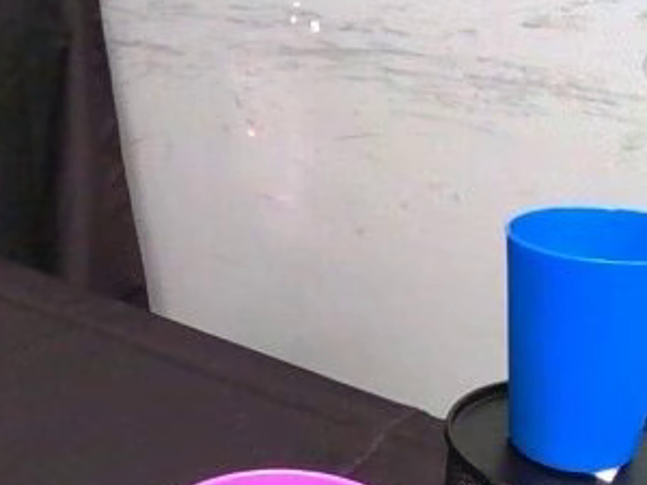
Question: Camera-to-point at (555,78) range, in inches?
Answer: Approx. 27.9 in.

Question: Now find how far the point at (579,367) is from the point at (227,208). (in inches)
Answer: Approx. 28.5 in.

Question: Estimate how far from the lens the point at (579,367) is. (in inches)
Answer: Approx. 11.4 in.

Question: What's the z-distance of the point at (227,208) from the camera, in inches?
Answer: Approx. 38.6 in.

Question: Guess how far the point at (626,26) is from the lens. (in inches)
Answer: Approx. 26.3 in.

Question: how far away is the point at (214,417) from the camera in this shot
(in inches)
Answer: Approx. 20.2 in.

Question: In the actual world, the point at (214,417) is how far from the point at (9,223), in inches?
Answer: Approx. 20.4 in.

